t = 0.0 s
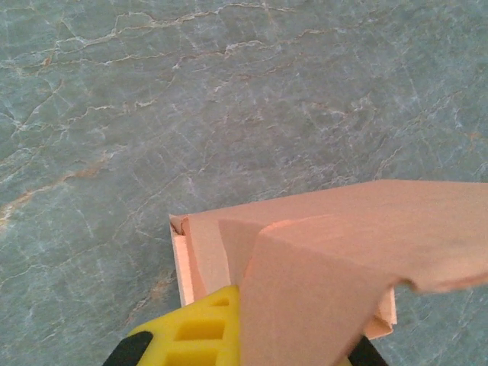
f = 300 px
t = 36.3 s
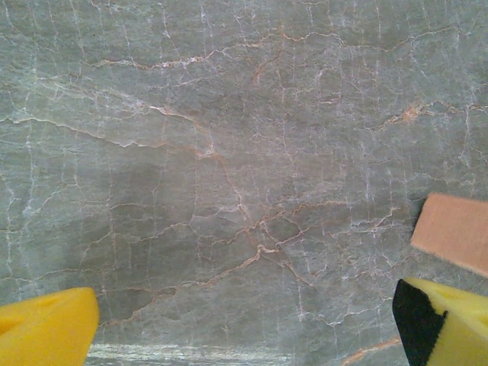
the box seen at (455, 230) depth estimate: 8 inches
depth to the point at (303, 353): 8 inches
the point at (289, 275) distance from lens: 8 inches
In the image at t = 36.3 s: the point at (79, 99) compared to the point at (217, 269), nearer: The point at (79, 99)
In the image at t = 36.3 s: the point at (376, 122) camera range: 8 inches
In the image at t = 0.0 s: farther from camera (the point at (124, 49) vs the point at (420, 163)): The point at (420, 163)
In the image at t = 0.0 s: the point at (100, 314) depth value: 8 inches
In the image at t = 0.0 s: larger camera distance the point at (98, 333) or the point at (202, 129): The point at (202, 129)
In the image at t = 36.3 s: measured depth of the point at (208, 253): 7 inches
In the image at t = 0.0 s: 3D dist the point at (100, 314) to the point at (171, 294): 2 inches
